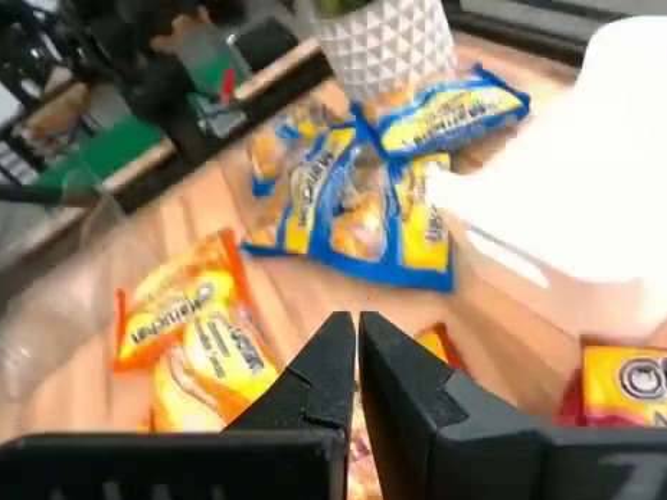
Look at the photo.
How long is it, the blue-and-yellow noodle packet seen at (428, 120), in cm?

Around 12.9 centimetres, longest side.

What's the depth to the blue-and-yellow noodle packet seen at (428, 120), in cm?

It's roughly 42.9 centimetres from the lens.

